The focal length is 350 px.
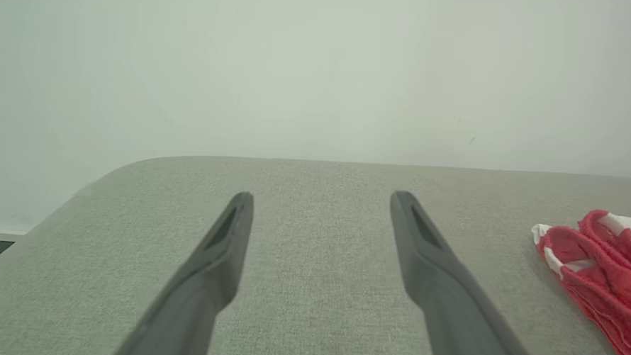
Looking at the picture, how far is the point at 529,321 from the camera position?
24.2cm

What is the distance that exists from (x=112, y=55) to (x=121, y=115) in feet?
0.353

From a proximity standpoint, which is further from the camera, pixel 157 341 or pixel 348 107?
pixel 348 107

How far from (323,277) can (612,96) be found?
66.6 cm

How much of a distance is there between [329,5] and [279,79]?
14.6cm

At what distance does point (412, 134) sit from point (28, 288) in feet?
1.935

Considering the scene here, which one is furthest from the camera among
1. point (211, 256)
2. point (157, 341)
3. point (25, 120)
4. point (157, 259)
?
point (25, 120)

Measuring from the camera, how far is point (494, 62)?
0.595 metres

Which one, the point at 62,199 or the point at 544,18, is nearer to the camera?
the point at 544,18

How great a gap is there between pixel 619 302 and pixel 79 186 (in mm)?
859

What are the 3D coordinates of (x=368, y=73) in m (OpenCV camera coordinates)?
(0.092, -0.183, 0.609)

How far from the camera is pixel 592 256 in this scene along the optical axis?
0.251m

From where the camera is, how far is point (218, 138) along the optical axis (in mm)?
664

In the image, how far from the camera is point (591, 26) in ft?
1.856

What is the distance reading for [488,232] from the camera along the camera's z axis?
1.093ft

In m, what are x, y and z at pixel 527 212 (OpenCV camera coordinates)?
(0.234, 0.038, 0.372)

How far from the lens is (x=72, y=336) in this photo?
22.8cm

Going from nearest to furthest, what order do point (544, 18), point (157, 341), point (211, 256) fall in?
point (157, 341)
point (211, 256)
point (544, 18)

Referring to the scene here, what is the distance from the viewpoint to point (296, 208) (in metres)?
0.367

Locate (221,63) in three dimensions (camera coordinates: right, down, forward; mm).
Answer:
(-165, -201, 611)

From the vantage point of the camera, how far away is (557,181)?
0.465 m

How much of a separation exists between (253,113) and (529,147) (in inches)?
20.74

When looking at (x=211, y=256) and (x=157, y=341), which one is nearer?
(x=157, y=341)
